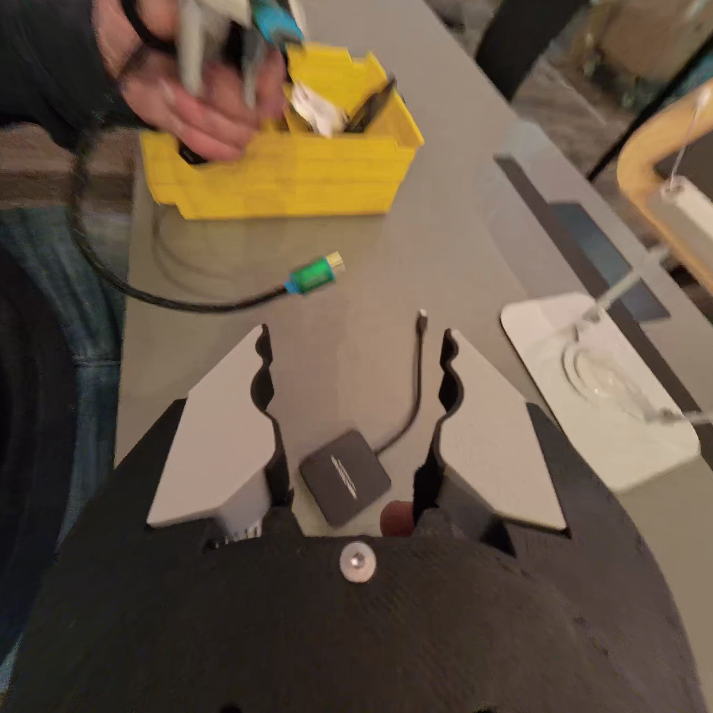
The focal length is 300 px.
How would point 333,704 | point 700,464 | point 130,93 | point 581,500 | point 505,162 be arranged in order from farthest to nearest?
1. point 505,162
2. point 700,464
3. point 130,93
4. point 581,500
5. point 333,704

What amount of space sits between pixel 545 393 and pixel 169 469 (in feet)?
1.20

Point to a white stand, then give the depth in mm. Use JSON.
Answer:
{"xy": [602, 389], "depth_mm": 338}

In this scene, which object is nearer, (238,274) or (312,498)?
(312,498)

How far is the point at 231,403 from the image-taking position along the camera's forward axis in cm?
8.6

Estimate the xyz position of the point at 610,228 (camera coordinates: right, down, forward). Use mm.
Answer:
(438, -221, 516)

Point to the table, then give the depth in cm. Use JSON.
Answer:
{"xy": [386, 239], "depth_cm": 40.6}

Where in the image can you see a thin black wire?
(418, 370)

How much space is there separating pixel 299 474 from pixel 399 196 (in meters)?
0.41

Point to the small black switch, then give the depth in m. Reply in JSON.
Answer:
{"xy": [344, 477], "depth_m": 0.249}

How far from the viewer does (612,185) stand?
2.03 metres

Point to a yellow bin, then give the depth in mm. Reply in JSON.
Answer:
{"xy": [285, 181], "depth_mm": 343}

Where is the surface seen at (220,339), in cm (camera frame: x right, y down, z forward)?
(-13.5, -1.7, 29.7)

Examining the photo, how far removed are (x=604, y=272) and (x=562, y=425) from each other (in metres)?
0.29

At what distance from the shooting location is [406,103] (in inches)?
23.69

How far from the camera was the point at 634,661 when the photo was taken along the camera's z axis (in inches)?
1.69

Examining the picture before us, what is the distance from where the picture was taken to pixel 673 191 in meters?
0.23

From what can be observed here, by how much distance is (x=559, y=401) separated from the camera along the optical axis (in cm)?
33.1

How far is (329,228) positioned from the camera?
0.40 meters

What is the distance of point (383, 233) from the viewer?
1.345 feet

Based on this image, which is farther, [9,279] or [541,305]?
[541,305]

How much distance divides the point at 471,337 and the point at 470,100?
0.63 m
